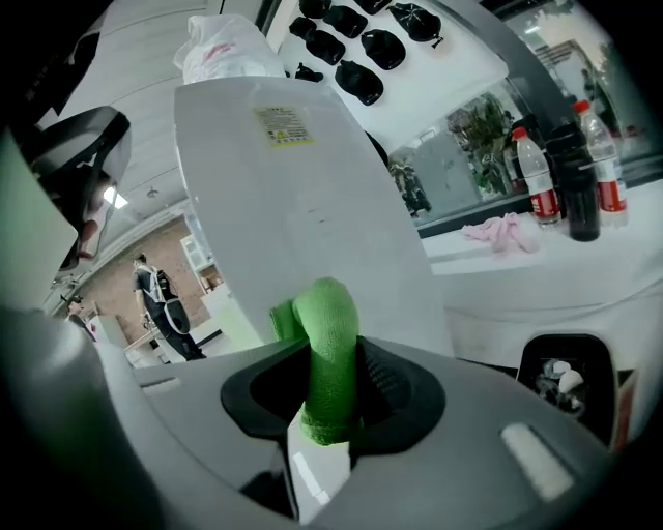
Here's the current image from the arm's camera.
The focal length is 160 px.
Q1. So which is further, pixel (274, 174) or pixel (382, 216)?
A1. Pixel (382, 216).

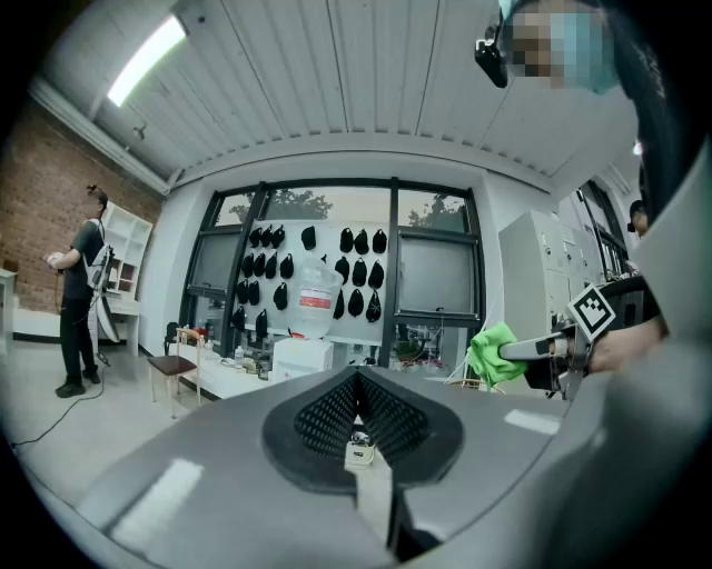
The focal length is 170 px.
Q2. So which is further, pixel (300, 217) or pixel (415, 358)?
A2. Pixel (300, 217).

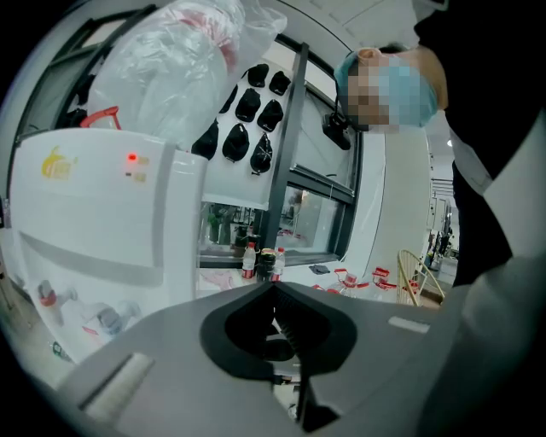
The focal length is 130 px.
Q3. So which is further, pixel (281, 224) or pixel (164, 177)?
A3. Pixel (281, 224).

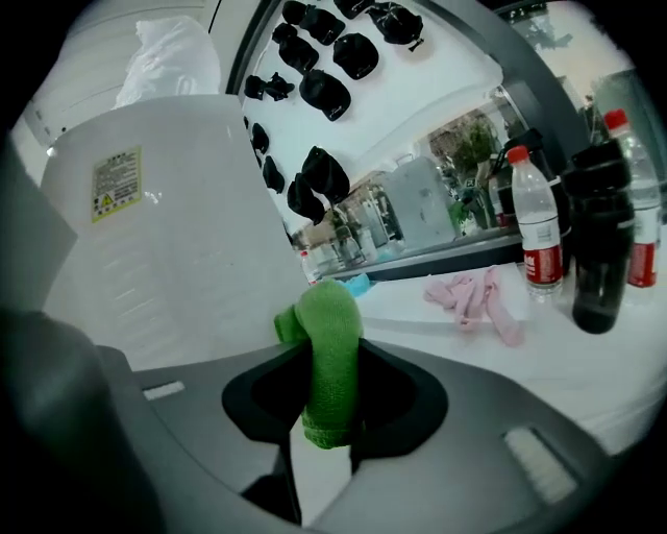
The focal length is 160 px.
Q4. So which is further, pixel (423, 136) or pixel (258, 180)?
A4. Pixel (423, 136).

